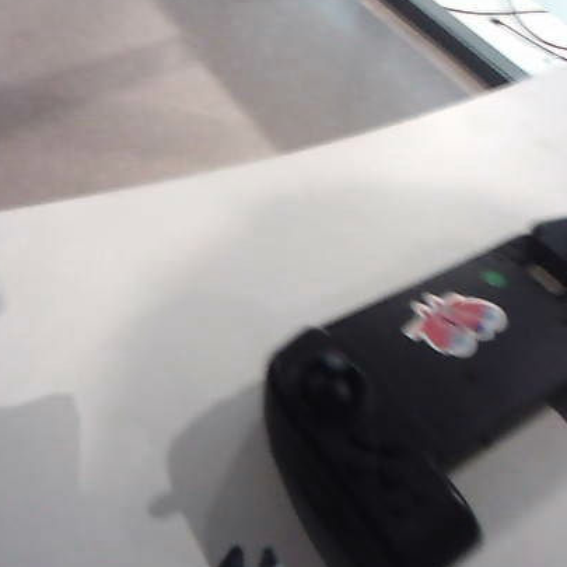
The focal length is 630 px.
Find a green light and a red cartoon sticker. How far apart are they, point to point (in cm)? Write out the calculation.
Green light: pixel (492, 277), depth ≈ 31.8 cm
Red cartoon sticker: pixel (452, 322), depth ≈ 29.6 cm
Difference in the image plane ≈ 3.3 cm
Depth difference = 31.8 - 29.6 = 2.2 cm
Distance = √(difference in the image plane² + depth difference²) = √(3.3² + 2.2²) = 4.0 cm
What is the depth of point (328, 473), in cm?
23.2
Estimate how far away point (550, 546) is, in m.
0.265
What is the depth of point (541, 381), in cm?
28.4
